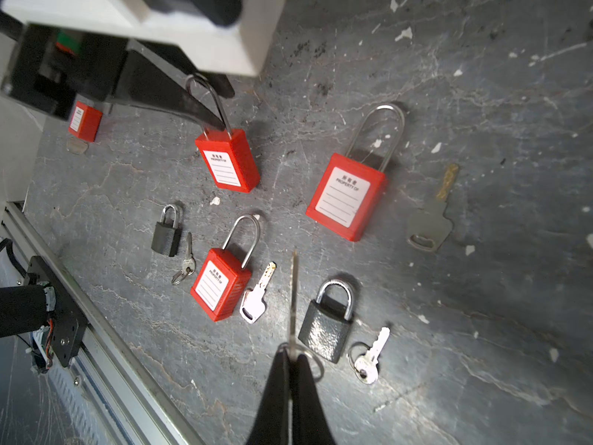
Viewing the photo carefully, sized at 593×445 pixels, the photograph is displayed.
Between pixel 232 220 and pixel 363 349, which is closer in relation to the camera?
pixel 363 349

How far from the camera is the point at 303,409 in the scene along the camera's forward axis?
0.07m

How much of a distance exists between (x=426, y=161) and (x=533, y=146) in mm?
52

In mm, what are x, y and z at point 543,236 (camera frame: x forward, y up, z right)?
(136, -7, 131)

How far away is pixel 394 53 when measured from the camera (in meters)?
0.18

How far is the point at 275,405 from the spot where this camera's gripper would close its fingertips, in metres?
0.03

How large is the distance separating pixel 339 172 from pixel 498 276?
107mm

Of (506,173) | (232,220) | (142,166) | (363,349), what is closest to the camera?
(506,173)

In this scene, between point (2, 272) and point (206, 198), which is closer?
point (206, 198)

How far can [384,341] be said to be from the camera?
0.539 ft

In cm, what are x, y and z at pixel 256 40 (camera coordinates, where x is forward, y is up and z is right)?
(7.6, 5.2, -1.2)

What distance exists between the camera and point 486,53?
154 millimetres

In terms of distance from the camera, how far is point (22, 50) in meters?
0.10

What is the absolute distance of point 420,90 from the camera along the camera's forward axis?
0.555ft

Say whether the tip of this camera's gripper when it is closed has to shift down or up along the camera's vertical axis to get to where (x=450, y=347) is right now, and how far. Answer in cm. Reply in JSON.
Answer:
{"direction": "down", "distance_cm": 1.8}

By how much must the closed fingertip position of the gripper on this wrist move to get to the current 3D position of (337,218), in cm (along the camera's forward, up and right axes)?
(7.3, 5.3, 3.0)

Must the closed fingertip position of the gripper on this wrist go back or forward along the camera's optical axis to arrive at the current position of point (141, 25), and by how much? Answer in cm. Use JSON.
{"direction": "back", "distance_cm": 2.2}

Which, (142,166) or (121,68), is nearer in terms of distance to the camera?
(121,68)

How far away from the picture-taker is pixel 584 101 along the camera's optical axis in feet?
0.44

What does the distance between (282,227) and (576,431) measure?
0.19 metres

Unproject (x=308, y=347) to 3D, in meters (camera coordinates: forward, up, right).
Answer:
(0.177, -0.083, 0.008)

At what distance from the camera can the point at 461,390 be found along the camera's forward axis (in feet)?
0.48

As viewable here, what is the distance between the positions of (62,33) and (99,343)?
34.6cm

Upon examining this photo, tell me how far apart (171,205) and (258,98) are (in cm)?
13.5

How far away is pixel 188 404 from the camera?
23.9cm

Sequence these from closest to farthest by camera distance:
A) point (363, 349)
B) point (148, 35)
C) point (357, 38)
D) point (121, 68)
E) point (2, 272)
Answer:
point (148, 35), point (121, 68), point (363, 349), point (357, 38), point (2, 272)

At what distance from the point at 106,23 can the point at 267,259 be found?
0.539ft
